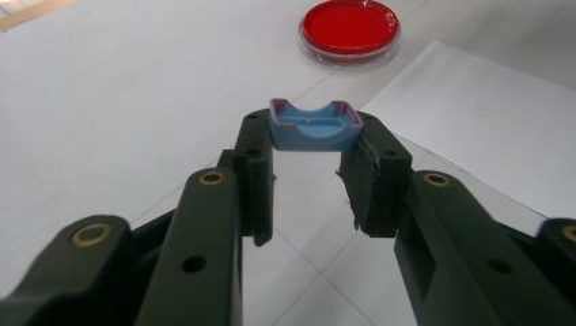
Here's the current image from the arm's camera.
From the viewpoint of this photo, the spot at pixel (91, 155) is 19.2 cm away.
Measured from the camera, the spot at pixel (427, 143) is 17.9 cm away.
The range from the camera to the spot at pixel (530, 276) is 4.8 cm.
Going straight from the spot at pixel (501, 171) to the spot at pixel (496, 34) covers 13.9 cm.
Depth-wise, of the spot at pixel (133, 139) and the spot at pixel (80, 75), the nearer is the spot at pixel (133, 139).
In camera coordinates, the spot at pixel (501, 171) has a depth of 16.3 cm.
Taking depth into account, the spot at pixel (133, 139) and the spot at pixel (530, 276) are 21.0 cm apart.
